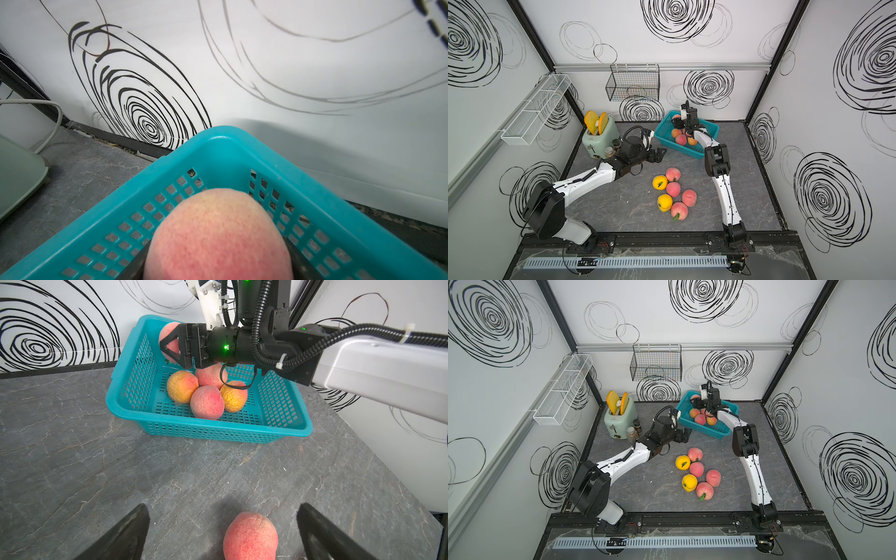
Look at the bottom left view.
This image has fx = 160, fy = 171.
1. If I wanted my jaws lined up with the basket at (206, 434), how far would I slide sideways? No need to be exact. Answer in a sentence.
The horizontal offset in the image from the tool tip to the basket at (206, 434) is 0.03 meters to the left.
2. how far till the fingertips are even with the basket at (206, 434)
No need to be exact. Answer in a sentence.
The basket at (206, 434) lies ahead of the gripper tips, along the gripper axis, by 0.20 meters.
